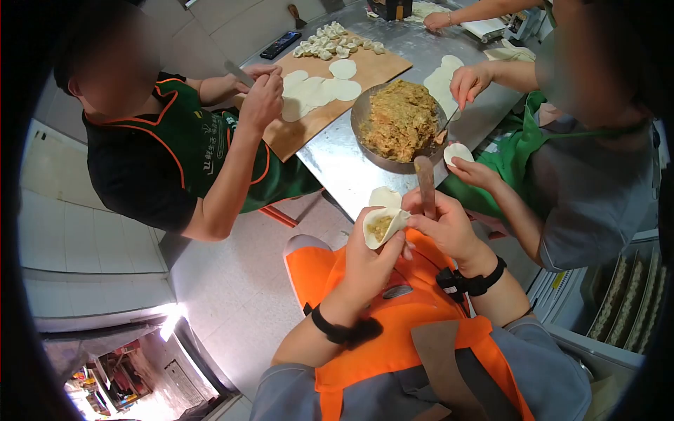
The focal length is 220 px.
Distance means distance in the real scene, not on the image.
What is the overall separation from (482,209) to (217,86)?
0.82m

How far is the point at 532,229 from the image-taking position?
1.052 ft

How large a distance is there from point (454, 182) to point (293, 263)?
53.9cm

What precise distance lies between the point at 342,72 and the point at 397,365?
66.6cm

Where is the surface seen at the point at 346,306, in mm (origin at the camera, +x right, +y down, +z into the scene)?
(1, 123, 282)

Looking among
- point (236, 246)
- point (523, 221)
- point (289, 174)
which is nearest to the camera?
point (523, 221)

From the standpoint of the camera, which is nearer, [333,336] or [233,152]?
[333,336]

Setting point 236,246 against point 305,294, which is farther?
point 236,246

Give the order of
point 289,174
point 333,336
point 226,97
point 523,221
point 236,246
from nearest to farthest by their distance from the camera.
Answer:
1. point 333,336
2. point 523,221
3. point 226,97
4. point 289,174
5. point 236,246

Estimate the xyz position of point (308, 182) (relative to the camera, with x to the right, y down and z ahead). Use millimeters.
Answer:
(-135, -128, 768)

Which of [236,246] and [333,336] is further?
[236,246]

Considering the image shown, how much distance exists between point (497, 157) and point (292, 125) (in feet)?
1.90

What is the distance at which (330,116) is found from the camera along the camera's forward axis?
50.3cm

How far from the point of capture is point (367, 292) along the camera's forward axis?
27.3 centimetres

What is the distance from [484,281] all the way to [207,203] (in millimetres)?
520

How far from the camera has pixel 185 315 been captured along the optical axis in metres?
1.07

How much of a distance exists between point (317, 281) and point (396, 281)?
233mm

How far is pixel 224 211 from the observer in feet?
1.25

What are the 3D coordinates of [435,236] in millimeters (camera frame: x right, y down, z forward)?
(116, 24, 263)

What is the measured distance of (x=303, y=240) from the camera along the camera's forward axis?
694 mm

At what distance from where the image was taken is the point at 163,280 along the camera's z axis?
1101 mm

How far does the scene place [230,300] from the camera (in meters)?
1.09

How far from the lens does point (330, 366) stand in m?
0.24
